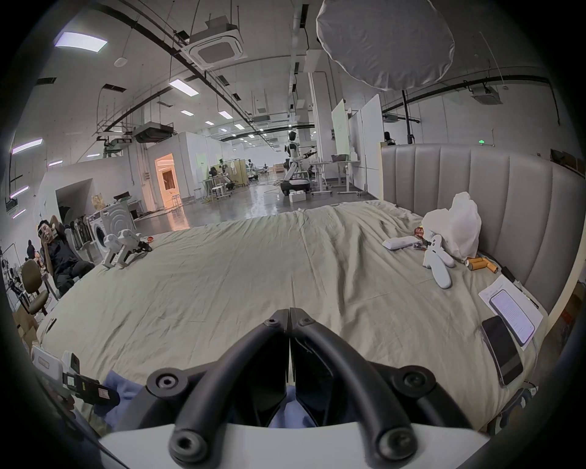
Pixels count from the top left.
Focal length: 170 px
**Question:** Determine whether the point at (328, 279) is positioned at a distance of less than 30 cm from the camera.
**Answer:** no

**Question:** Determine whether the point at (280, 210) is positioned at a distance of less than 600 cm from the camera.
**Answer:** yes

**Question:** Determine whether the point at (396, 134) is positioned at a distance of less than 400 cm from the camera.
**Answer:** no

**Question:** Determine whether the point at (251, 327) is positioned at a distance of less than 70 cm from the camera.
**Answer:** yes

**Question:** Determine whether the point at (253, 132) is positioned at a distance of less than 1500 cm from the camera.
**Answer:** yes

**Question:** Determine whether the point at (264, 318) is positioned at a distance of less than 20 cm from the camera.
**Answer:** no

